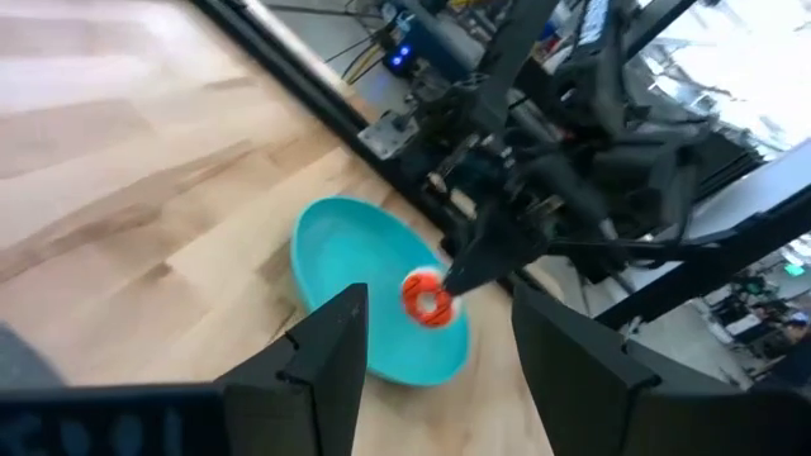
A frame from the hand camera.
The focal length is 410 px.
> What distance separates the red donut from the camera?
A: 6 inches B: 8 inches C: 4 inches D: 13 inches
D: 13 inches
